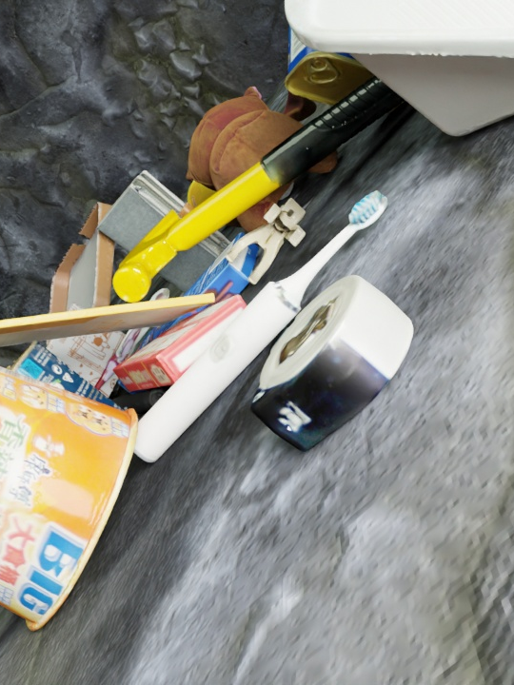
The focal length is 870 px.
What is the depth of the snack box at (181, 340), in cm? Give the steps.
Opposite edges: (125, 389), (245, 302)
Actual span across the view ≈ 11.2 cm
Apparent span = √((245 - 125)² + (389 - 302)²) = 148 px
Distance from the camera = focal length × actual span / apparent span = 870 × 11.2 / 148 = 65.8 cm
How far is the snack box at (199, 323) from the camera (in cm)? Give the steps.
Opposite edges: (259, 250), (127, 391)
Actual span across the view ≈ 17.4 cm
Apparent span = √((259 - 127)² + (391 - 250)²) = 193 px
Distance from the camera = focal length × actual span / apparent span = 870 × 17.4 / 193 = 78.4 cm
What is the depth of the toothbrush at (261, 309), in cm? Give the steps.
Opposite edges: (382, 195), (134, 451)
Actual span across the view ≈ 21.9 cm
Apparent span = √((382 - 134)² + (451 - 195)²) = 356 px
Distance from the camera = focal length × actual span / apparent span = 870 × 21.9 / 356 = 53.5 cm
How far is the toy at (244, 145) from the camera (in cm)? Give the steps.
Opposite edges: (208, 191), (314, 108)
Actual span across the view ≈ 13.1 cm
Apparent span = √((314 - 208)² + (191 - 108)²) = 135 px
Distance from the camera = focal length × actual span / apparent span = 870 × 13.1 / 135 = 84.4 cm
